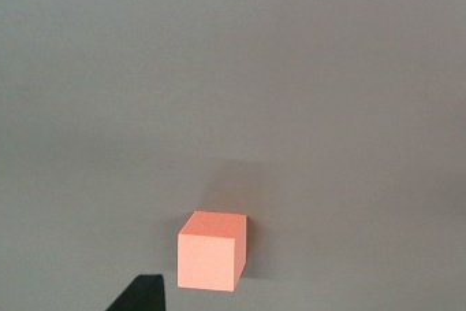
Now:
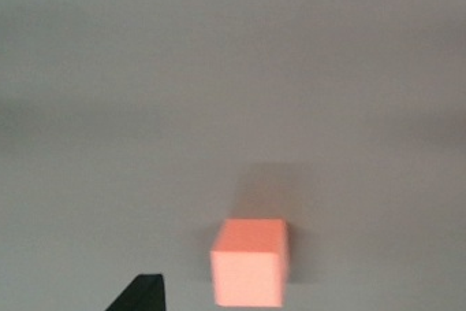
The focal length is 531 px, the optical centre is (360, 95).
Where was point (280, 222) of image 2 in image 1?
[243, 217]
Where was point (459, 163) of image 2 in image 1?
[407, 173]
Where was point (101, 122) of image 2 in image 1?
[93, 112]
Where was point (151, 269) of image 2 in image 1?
[120, 254]
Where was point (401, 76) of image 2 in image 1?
[358, 90]
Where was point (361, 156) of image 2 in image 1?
[320, 160]
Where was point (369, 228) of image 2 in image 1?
[323, 228]
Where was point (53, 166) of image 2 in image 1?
[45, 149]
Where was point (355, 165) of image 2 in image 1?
[314, 168]
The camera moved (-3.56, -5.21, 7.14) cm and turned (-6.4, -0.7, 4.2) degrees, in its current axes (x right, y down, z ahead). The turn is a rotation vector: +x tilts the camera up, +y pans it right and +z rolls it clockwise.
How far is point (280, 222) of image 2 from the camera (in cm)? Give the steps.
In image 1: (243, 217)
Lens distortion: small
Corrected for the turn = (243, 217) rotated by (6.4, 0.7, -4.2) degrees = (259, 163)
Parallax in y = 163 - 222 = -59 px
Pixels from centre = 163 - 95 = 68 px
Depth = (focal length * move down - pixels from centre * move ahead) / parallax = (531 * (-5.21) - 68 * 7.14) / (-59) = (-2766.51 - 485.52) / (-59) = -3252.03 / (-59) = 55.1 cm
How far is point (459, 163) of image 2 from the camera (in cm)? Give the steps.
In image 1: (407, 173)
Lens distortion: small
Corrected for the turn = (407, 173) rotated by (6.4, 0.7, -4.2) degrees = (416, 109)
Parallax in y = 109 - 163 = -54 px
Pixels from centre = 109 - 95 = 14 px
Depth = (focal length * move down - pixels from centre * move ahead) / parallax = (531 * (-5.21) - 14 * 7.14) / (-54) = (-2766.51 - 99.96) / (-54) = -2866.47 / (-54) = 53.1 cm
